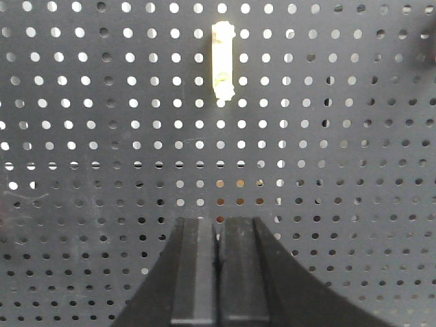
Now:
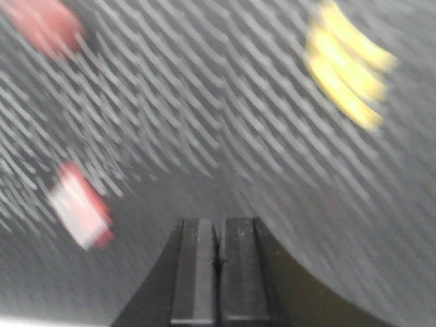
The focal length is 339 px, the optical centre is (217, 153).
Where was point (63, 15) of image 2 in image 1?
out of view
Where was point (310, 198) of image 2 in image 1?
[220, 200]
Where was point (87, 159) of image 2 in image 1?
out of view
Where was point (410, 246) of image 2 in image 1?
[313, 236]
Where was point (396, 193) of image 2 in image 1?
[296, 188]
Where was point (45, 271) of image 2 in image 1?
out of view
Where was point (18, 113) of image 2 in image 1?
out of view
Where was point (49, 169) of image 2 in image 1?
out of view
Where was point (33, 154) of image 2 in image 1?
out of view
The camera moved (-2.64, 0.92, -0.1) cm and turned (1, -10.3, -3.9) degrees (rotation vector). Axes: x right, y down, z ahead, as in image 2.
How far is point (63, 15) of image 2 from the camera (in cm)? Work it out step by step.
Same point in image 1: out of view, so can't triangulate
Estimated depth ≈ 25.0 cm
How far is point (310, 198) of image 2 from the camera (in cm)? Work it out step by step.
Same point in image 1: (220, 200)
Lens distortion: small
With the camera's turn undone = (220, 200) rotated by (-1, 10.3, 3.9) degrees = (278, 209)
Shift in x = 278 − 310 = -32 px
Pixels from centre = 278 − 217 = 61 px
Depth = (focal length × move right − pixels from centre × move ahead) ÷ shift = (339 × (-2.64) − 61 × (-0.1)) ÷ (-32) = (-894.96 − (-6.1)) ÷ (-32) = -888.86 ÷ (-32) = 27.8 cm
